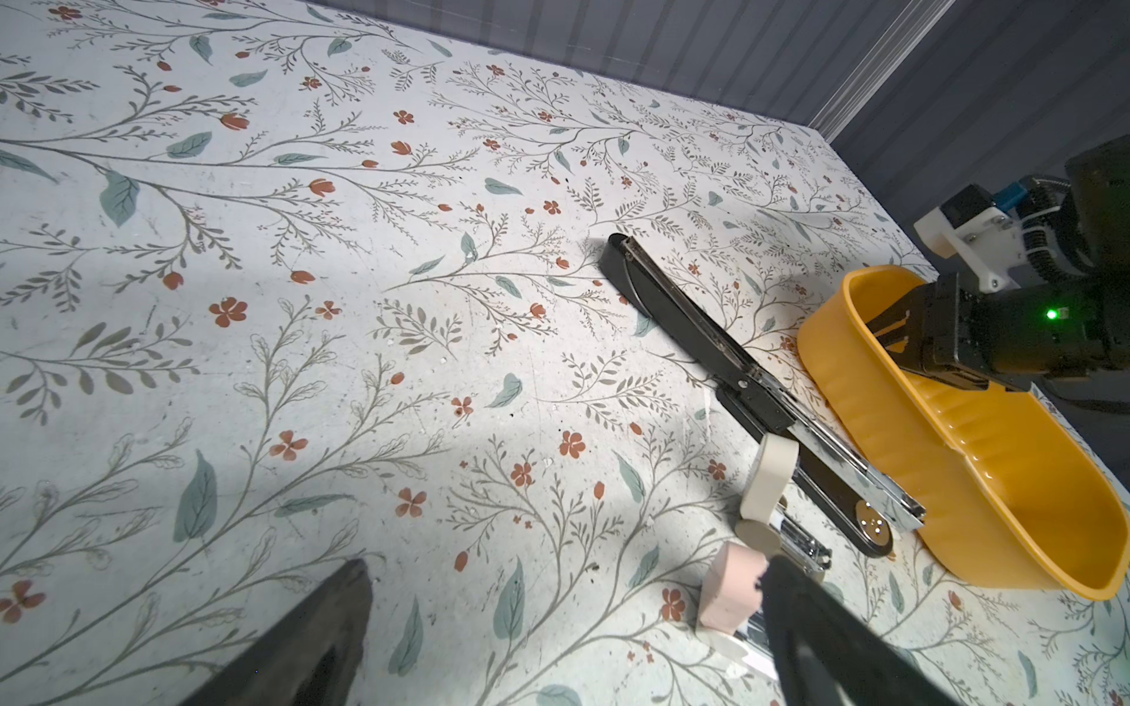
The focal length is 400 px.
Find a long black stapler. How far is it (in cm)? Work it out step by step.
Pixel: (853, 493)
Endpoints: (607, 245), (887, 525)
Apparent size = √((887 − 607)² + (525 − 245)²) = 396 px
Physical size ≈ 27.6 cm
Depth = focal length × physical size / apparent size = 400 × 27.6 / 396 = 27.9 cm
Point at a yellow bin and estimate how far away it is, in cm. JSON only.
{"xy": [979, 483], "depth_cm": 25.5}
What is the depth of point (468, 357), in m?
0.24
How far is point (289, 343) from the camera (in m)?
0.21
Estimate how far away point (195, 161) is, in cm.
24.6
